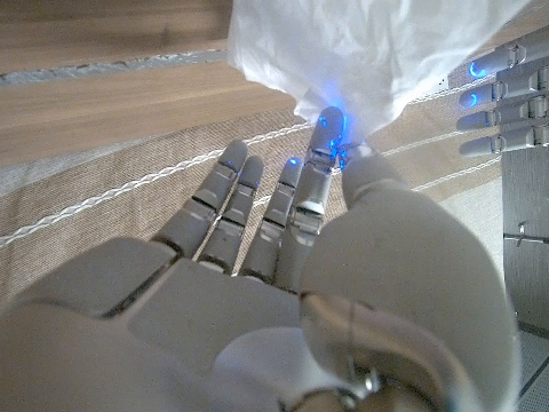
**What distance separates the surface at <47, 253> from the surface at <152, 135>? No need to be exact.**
221 millimeters

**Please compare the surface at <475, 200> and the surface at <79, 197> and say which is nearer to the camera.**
the surface at <79, 197>

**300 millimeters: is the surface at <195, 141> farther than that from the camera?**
yes

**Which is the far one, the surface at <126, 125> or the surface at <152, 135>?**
the surface at <152, 135>

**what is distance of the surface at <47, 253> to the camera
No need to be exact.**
372 millimeters

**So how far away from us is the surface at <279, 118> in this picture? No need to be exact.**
505 millimeters

